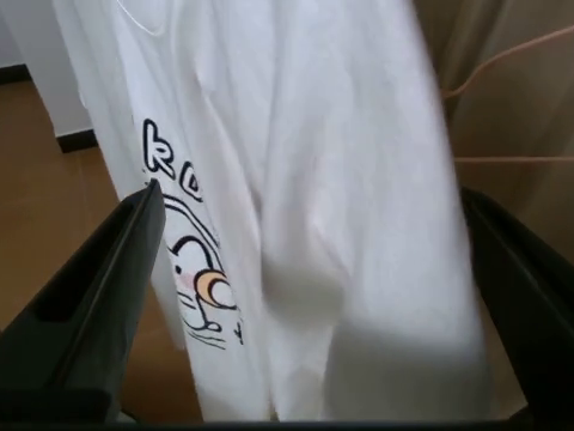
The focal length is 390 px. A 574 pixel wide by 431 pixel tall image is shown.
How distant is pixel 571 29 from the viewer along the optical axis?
492 mm

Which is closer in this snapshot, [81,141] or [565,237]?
[565,237]

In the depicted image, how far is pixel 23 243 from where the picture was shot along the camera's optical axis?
4.590ft

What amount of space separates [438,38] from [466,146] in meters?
0.192

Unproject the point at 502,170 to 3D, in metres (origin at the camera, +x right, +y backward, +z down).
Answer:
(0.378, -0.678, -0.079)

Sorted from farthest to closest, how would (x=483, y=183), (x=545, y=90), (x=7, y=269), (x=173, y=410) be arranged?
(x=7, y=269) > (x=173, y=410) > (x=483, y=183) > (x=545, y=90)

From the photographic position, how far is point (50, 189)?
160.0 centimetres

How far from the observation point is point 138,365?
1.121 m

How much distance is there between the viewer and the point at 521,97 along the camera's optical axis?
0.588 m

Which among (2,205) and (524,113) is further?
(2,205)

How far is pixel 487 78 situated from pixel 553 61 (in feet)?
0.277

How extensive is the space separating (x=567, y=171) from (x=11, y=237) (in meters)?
1.679

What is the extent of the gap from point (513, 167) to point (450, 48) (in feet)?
0.754

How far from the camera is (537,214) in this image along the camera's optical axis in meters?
0.596

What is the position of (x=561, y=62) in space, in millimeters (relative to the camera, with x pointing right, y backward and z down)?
(377, -530, -209)

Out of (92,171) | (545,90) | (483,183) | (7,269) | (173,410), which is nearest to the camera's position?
(545,90)

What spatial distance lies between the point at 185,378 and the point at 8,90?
2.007 m

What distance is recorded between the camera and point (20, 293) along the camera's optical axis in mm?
1255

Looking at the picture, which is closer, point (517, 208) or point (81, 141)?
point (517, 208)

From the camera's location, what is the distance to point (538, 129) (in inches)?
23.92

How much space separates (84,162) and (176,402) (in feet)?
3.919

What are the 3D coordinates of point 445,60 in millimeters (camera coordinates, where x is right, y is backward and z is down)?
(271, -660, -265)

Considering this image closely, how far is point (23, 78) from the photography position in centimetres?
209.7
